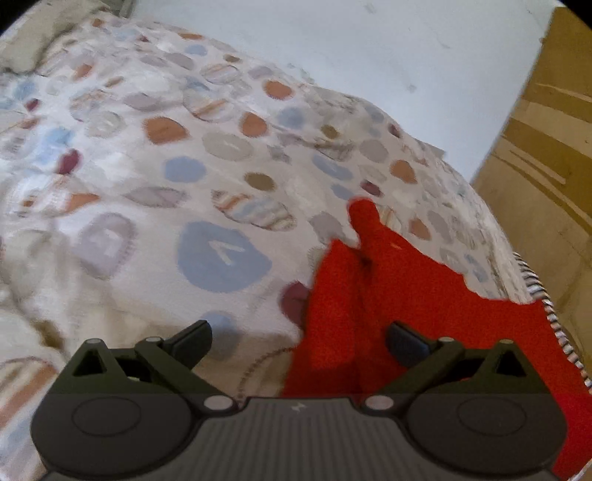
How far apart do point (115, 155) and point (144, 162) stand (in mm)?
40

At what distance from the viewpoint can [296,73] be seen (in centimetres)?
114.8

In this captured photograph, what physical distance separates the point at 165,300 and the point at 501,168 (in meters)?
1.611

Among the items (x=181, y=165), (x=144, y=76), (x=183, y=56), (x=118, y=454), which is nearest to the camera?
(x=118, y=454)

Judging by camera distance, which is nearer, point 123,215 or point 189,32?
point 123,215

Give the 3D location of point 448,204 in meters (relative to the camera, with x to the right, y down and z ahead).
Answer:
(0.324, -0.115, 0.527)

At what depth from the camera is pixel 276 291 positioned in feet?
0.641

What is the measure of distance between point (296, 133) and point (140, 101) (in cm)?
26.1

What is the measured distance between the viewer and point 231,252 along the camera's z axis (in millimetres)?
200

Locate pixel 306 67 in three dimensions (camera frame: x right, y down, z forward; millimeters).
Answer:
(36, -938, 1127)

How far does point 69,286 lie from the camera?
0.139m

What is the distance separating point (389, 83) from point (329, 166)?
111.1 centimetres

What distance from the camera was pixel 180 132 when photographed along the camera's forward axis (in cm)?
30.3

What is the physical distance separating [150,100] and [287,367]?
369mm

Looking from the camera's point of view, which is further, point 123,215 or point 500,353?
point 123,215

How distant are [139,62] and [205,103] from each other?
165 millimetres

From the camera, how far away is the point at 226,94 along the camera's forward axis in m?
0.416

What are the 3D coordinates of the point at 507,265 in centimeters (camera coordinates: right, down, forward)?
(45.4, 1.9, 47.5)

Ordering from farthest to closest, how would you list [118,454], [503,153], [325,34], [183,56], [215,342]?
[503,153] → [325,34] → [183,56] → [215,342] → [118,454]

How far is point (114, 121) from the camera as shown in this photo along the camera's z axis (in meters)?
0.251

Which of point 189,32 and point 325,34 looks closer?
point 189,32

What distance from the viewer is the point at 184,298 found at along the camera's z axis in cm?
16.9

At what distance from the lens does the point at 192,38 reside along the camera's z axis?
1.489 ft
